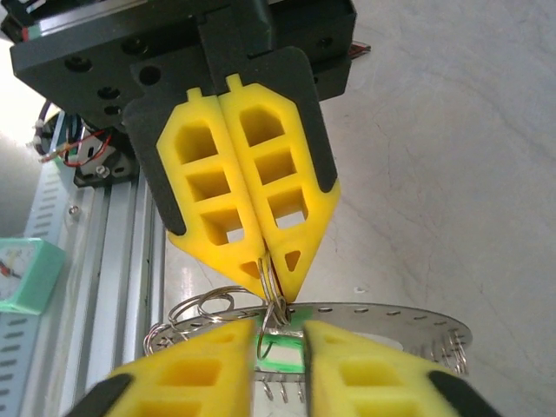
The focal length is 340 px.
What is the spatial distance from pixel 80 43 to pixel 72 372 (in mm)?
273

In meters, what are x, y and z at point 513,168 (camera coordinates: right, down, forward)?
(0.222, -0.039, 0.313)

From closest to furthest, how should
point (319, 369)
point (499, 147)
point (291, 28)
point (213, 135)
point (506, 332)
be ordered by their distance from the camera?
point (319, 369) < point (213, 135) < point (291, 28) < point (506, 332) < point (499, 147)

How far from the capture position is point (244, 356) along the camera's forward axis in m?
0.071

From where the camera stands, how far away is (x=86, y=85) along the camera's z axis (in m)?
0.101

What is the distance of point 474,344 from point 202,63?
0.858 feet

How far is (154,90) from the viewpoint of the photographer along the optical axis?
0.308 feet

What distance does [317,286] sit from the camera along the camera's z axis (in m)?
0.281

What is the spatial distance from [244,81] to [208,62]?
0.035ft

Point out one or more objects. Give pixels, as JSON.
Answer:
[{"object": "keyring", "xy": [391, 321]}]

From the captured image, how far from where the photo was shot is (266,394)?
244 millimetres

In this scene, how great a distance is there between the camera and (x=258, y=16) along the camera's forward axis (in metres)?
0.090

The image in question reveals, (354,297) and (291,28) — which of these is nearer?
(291,28)

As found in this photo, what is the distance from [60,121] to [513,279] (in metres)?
0.517

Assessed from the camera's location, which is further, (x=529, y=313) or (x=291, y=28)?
(x=529, y=313)

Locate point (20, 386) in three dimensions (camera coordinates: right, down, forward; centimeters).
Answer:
(-20.1, 14.0, 26.9)

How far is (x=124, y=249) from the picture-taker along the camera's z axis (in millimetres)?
321

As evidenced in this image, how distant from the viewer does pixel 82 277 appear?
0.311m
